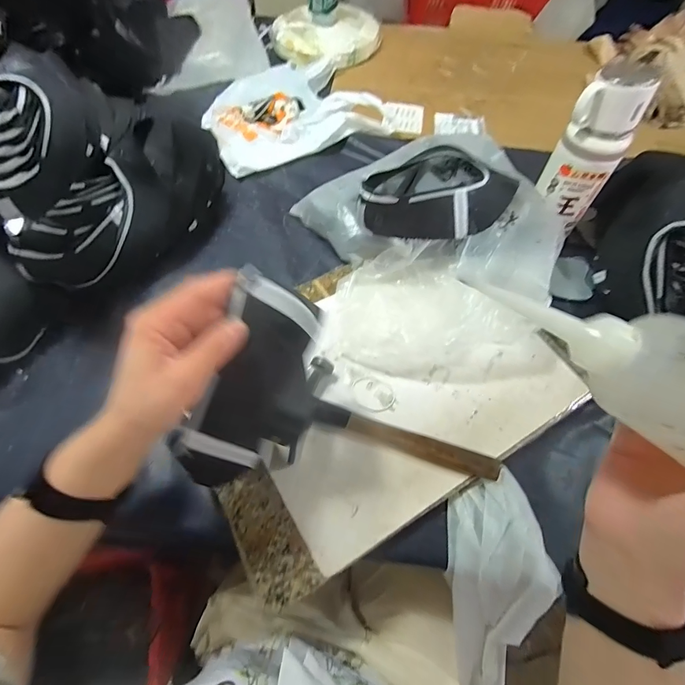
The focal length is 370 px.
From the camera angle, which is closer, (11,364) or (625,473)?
(625,473)

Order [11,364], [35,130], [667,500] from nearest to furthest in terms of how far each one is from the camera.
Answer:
[667,500], [35,130], [11,364]

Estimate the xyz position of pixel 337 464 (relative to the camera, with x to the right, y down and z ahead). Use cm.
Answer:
(-0.6, 13.6, 41.1)

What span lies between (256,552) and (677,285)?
0.631m

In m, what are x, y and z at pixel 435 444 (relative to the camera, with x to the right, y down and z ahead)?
(0.102, 0.113, 0.413)

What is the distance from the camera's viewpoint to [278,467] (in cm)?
40.8

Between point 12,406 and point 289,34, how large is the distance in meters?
0.883

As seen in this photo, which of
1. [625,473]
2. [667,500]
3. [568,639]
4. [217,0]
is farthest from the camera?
[217,0]

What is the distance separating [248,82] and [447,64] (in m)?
0.449

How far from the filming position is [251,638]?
0.427 m

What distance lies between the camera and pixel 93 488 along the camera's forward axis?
0.260 m

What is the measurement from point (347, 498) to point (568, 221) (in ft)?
1.668

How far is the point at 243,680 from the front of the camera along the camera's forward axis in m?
0.252

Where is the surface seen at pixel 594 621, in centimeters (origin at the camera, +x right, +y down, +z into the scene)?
(16.4, 18.2, 24.5)

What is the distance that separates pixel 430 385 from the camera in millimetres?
468

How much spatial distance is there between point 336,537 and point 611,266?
0.526 meters

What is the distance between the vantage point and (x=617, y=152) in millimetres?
493

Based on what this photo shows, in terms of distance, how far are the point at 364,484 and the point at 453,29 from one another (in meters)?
1.081

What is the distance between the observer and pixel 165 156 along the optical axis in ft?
1.591

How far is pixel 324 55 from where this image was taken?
0.791 meters

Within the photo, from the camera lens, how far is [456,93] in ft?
2.657

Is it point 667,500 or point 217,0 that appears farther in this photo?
point 217,0

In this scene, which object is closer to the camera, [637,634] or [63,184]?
[637,634]
